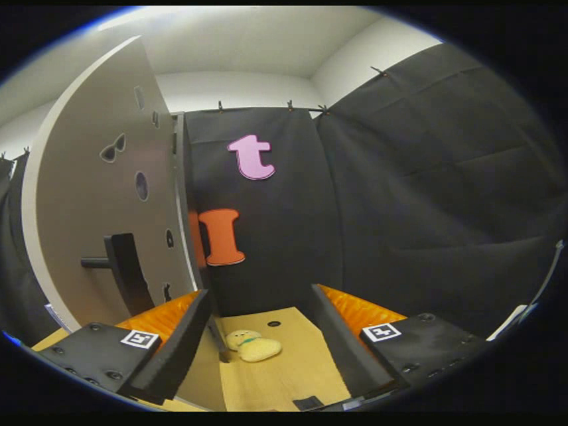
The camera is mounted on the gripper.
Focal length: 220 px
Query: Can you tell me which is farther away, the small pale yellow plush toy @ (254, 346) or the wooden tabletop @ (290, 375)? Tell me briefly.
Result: It would be the small pale yellow plush toy.
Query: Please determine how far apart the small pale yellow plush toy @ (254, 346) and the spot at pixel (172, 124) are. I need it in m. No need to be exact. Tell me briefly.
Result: About 0.77 m, straight-line.
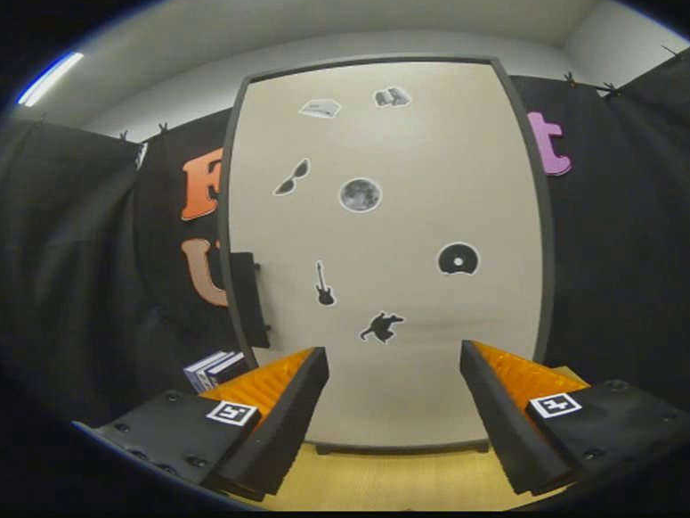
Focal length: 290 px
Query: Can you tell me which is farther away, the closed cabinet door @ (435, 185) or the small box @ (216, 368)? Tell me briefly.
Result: It would be the small box.
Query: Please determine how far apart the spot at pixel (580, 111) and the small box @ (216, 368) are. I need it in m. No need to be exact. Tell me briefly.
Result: About 1.46 m, straight-line.
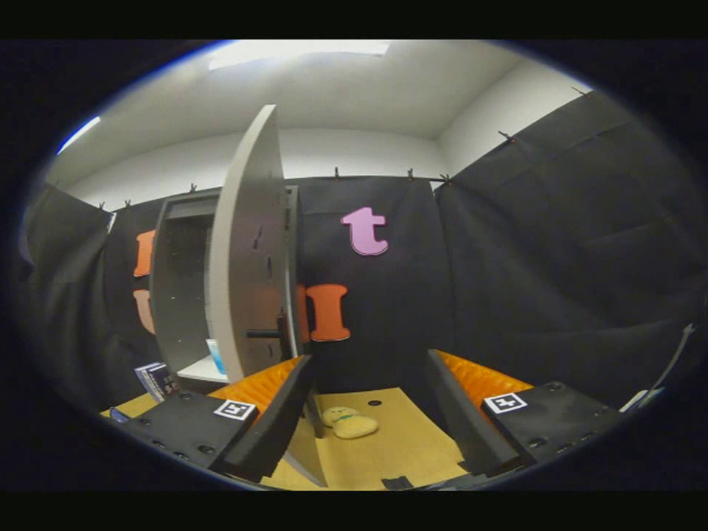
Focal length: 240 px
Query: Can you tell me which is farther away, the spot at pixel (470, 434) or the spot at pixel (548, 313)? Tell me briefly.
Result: It would be the spot at pixel (548, 313).
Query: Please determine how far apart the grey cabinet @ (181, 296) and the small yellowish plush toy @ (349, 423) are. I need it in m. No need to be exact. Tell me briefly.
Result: About 0.69 m, straight-line.
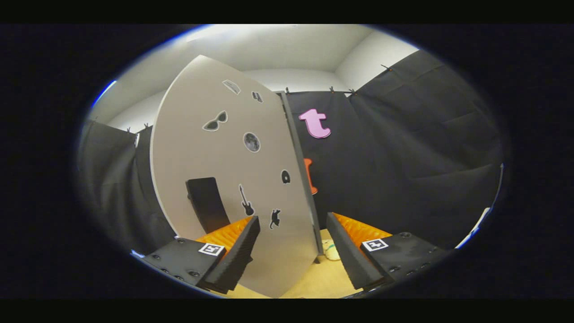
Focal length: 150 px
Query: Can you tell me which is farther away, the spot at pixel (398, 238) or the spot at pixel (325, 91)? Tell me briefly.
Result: It would be the spot at pixel (325, 91).
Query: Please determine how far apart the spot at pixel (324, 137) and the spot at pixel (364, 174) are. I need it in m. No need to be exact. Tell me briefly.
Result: About 0.44 m, straight-line.
